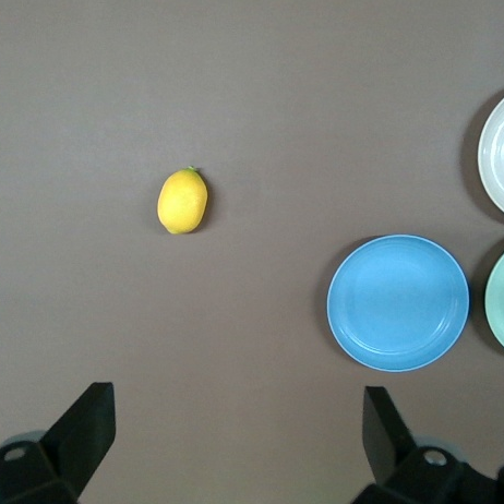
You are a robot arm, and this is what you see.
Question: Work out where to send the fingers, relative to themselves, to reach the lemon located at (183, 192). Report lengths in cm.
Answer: left by 9.7, up by 9.8 and forward by 39.3

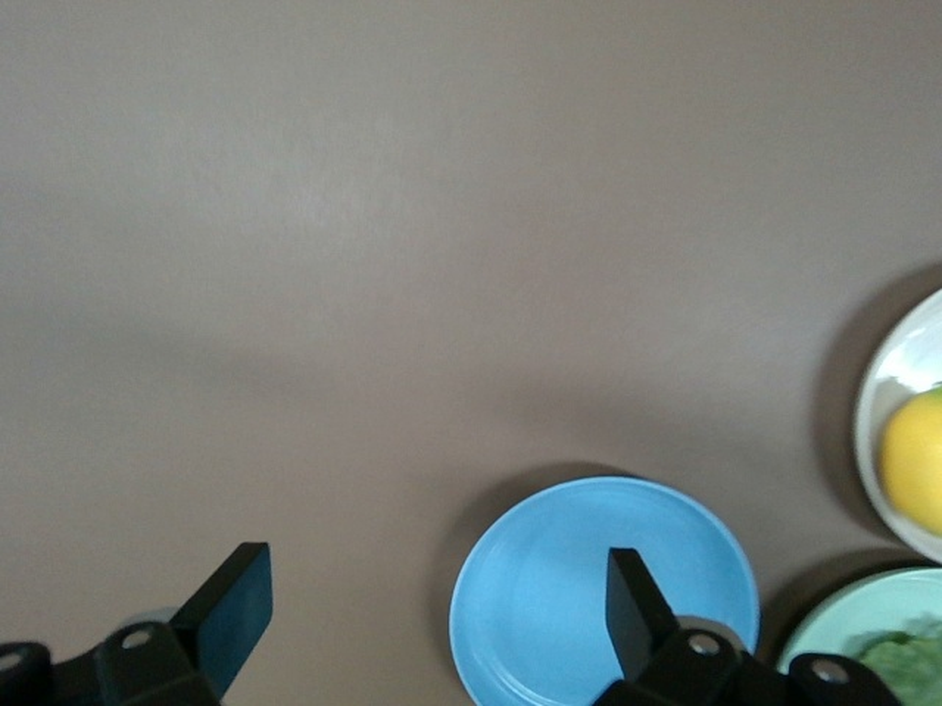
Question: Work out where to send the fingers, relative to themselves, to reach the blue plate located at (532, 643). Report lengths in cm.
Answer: right by 4.9, down by 15.2 and forward by 21.2

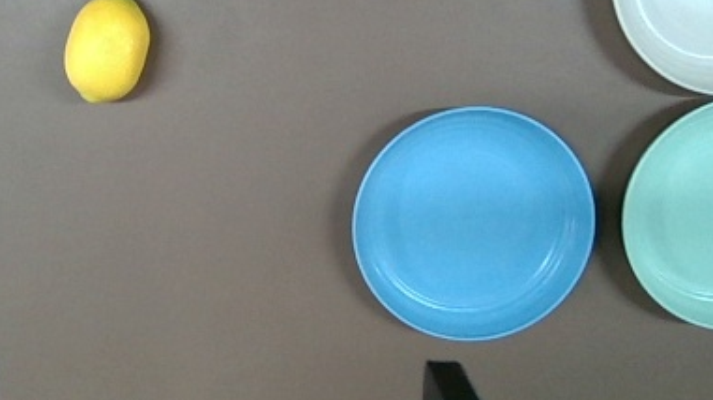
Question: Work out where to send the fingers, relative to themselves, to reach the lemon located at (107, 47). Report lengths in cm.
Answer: left by 10.4, up by 8.4 and forward by 39.6

